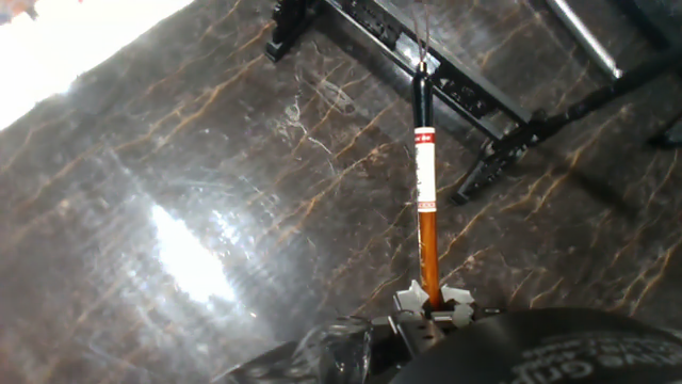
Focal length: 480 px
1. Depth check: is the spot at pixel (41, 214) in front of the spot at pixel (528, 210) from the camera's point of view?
yes
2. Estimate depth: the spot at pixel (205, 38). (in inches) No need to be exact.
19 inches
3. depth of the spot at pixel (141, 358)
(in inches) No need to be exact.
17 inches
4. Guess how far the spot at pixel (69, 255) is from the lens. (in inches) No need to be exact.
17 inches
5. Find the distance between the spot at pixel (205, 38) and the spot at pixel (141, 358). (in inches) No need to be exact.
12 inches
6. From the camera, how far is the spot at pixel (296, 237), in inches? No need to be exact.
19 inches
